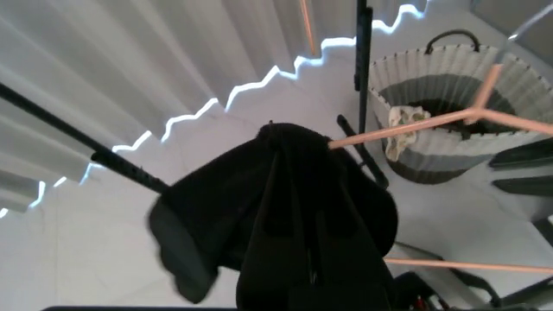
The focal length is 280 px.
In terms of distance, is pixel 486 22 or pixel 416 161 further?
pixel 486 22

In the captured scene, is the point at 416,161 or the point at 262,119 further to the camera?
the point at 262,119

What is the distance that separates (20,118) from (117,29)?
0.582 meters

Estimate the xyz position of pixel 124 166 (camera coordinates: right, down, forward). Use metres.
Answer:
(-0.390, 0.025, 0.723)

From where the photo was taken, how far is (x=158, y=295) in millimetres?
1212

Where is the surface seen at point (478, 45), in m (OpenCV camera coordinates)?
(0.597, -0.328, 0.813)

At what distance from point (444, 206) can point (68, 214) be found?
5.939ft

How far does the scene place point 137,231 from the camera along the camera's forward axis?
1352 mm

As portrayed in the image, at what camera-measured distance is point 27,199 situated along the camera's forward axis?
1.520m

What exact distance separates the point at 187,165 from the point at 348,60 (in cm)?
99.6

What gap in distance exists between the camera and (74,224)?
4.735 feet

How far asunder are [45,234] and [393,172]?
176.9 cm

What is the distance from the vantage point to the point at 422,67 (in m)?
0.950

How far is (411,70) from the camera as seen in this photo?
966mm

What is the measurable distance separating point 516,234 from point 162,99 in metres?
1.605

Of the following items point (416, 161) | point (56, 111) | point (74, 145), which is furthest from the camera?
point (74, 145)

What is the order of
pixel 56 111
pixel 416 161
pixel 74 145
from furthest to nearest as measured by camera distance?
pixel 74 145 > pixel 56 111 > pixel 416 161

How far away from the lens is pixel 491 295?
0.813m

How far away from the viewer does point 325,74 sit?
1459 mm

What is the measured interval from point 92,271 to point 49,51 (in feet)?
3.245

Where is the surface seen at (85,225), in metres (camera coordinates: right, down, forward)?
(-0.973, 0.356, 1.425)

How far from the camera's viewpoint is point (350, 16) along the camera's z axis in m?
1.382

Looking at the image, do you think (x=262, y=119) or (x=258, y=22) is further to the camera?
(x=262, y=119)
